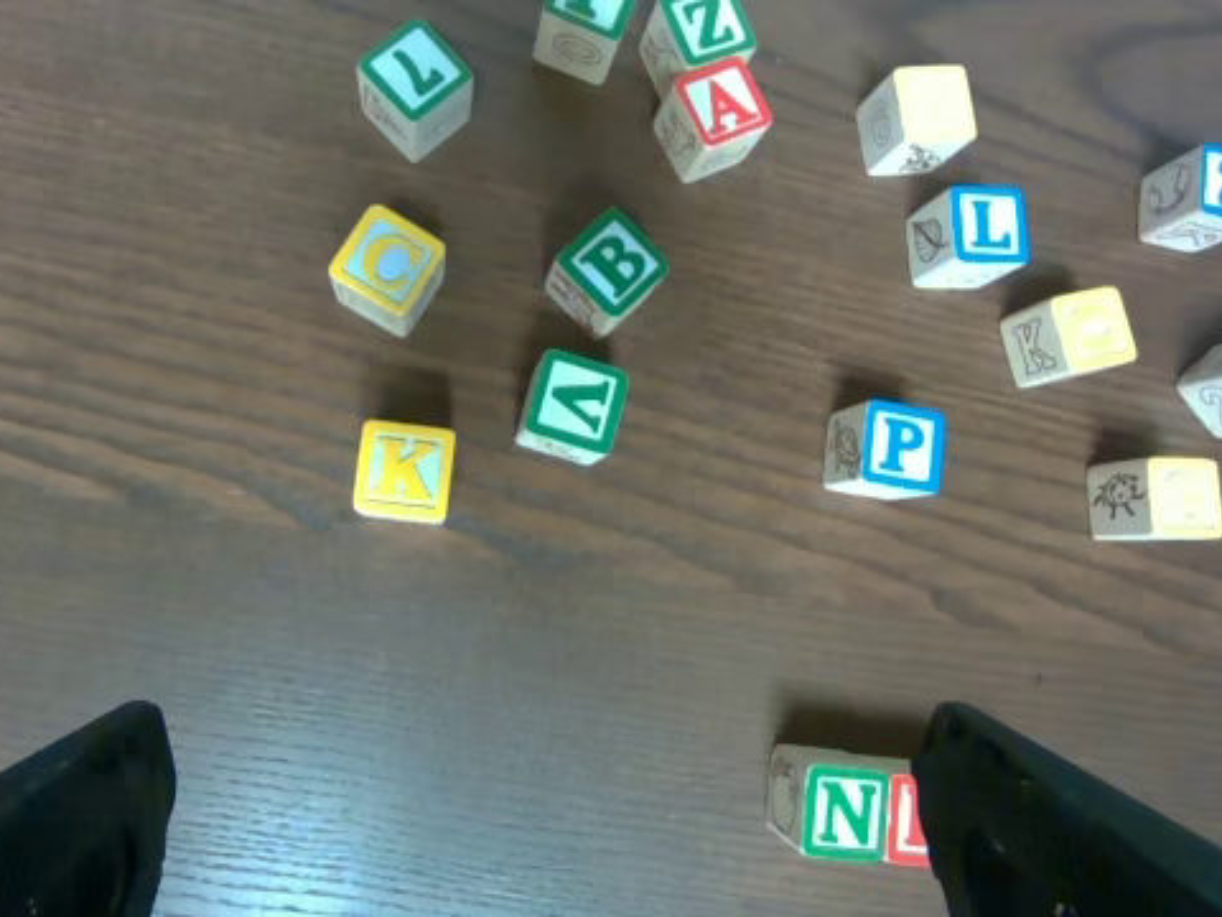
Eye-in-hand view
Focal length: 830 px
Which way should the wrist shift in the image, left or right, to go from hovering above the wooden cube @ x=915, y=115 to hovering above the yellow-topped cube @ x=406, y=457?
left

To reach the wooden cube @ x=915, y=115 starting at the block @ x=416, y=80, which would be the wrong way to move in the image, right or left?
left

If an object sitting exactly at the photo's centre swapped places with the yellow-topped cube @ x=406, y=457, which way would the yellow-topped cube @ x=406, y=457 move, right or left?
right

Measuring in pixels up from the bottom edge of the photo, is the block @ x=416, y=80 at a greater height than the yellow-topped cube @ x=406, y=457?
yes

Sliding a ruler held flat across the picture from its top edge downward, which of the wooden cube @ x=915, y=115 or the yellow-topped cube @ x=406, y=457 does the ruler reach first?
the wooden cube

